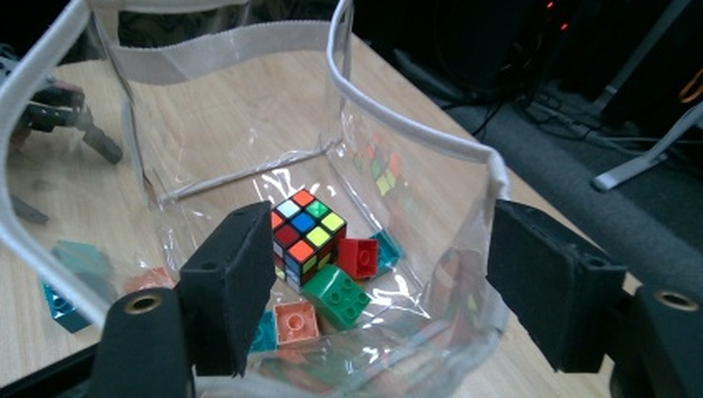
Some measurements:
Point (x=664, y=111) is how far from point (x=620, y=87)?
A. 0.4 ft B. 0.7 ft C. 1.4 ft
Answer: B. 0.7 ft
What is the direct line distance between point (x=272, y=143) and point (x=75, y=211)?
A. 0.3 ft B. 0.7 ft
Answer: B. 0.7 ft
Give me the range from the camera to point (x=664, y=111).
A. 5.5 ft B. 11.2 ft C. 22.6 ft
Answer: A. 5.5 ft
